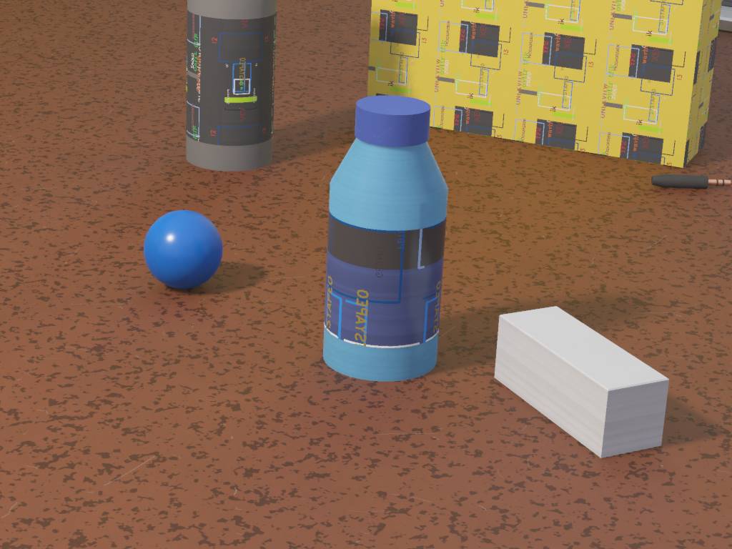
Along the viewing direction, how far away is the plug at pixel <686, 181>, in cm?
94.9

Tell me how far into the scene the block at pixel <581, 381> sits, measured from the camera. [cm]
63.5

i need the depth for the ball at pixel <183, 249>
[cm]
75.1

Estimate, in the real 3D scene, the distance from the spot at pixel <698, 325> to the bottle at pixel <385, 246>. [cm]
17.5

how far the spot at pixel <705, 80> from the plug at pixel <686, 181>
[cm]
8.4

